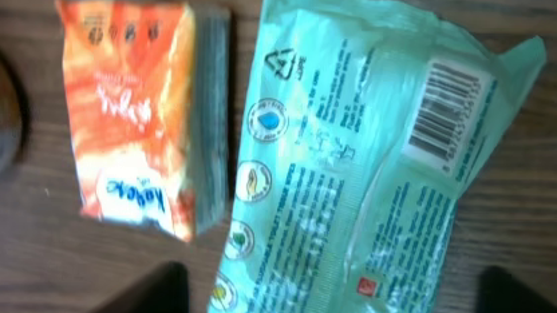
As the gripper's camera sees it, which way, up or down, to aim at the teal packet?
Up.
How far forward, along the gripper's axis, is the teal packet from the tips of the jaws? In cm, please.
Approx. 4.0 centimetres.
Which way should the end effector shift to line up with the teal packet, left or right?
Right.
